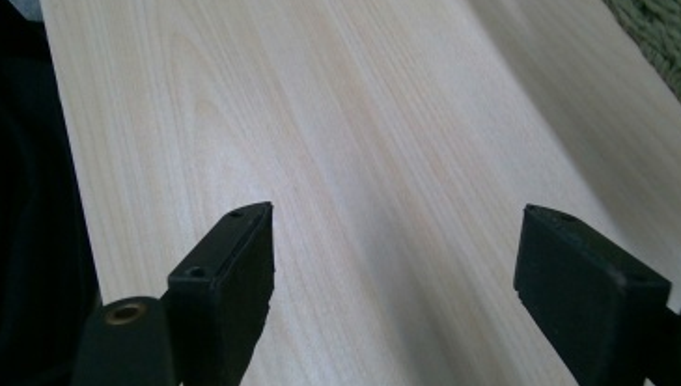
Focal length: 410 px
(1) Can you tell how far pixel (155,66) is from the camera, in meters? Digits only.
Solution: 0.200
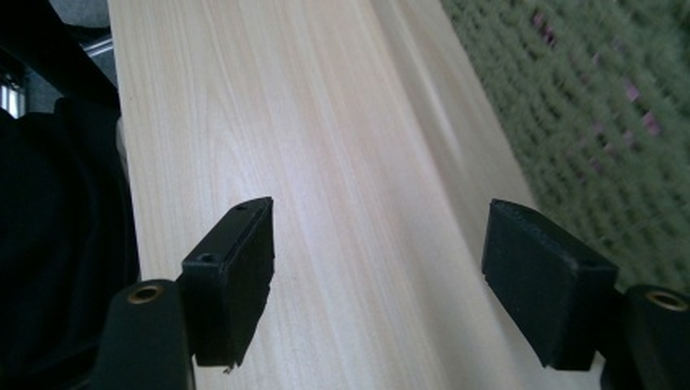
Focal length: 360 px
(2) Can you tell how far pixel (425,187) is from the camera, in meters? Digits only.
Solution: 0.203
